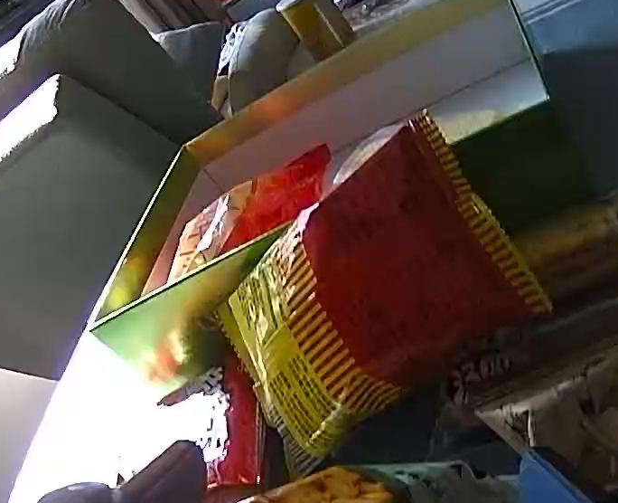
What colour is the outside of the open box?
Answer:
The outside of the open box is green.
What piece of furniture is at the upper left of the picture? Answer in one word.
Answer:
Sofa
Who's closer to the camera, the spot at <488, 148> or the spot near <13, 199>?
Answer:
The spot at <488, 148>.
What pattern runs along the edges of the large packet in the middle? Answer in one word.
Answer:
Stripes
